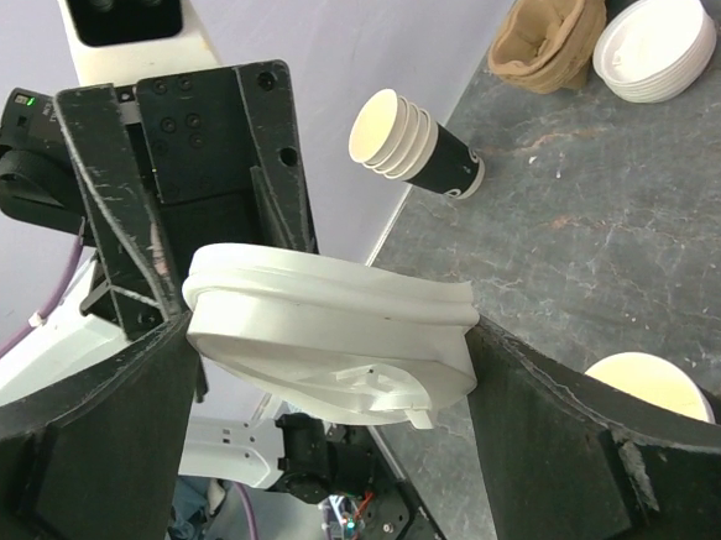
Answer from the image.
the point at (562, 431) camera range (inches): 3.3
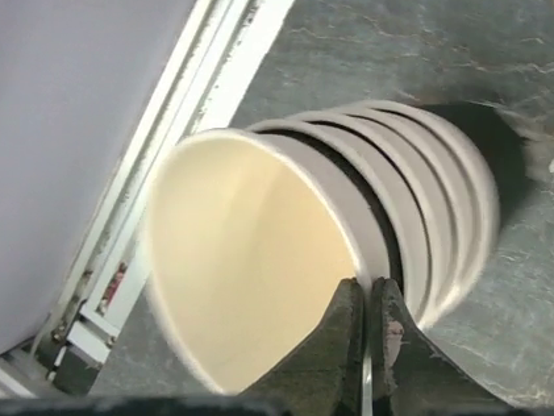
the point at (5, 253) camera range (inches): 17.4
